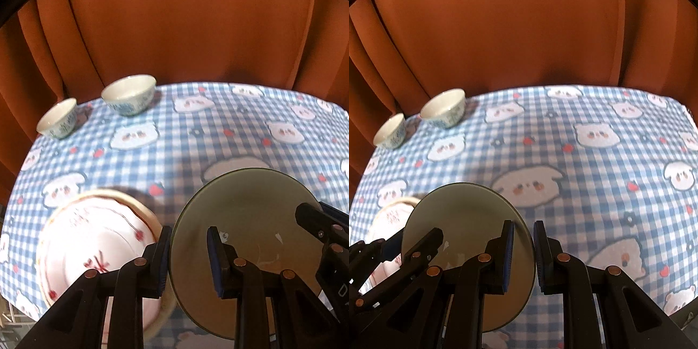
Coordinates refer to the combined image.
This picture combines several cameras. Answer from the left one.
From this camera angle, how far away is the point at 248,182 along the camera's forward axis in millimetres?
116

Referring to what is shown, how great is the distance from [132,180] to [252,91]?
1.383 ft

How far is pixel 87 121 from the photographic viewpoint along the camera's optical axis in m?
0.385

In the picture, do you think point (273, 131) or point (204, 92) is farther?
point (204, 92)

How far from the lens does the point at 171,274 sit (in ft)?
0.289

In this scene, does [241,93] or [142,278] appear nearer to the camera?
[142,278]

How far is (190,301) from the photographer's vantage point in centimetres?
8.5

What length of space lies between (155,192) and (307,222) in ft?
0.667

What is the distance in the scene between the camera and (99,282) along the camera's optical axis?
6.2cm

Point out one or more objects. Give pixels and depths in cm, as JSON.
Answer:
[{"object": "white plate", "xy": [93, 242], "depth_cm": 18.2}]

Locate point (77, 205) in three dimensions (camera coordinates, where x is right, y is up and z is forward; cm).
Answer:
(-12.8, -3.7, 18.7)

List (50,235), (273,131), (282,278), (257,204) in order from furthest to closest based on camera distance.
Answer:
(273,131) > (50,235) > (257,204) > (282,278)

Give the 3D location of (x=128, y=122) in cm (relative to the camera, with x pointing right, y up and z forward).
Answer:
(-10.6, 12.0, 35.5)

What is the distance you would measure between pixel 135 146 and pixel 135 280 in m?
0.271

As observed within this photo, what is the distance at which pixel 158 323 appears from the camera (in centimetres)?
11.1

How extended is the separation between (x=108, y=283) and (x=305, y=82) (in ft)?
2.251

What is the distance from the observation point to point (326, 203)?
8.01 inches

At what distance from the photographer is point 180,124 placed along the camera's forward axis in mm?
333
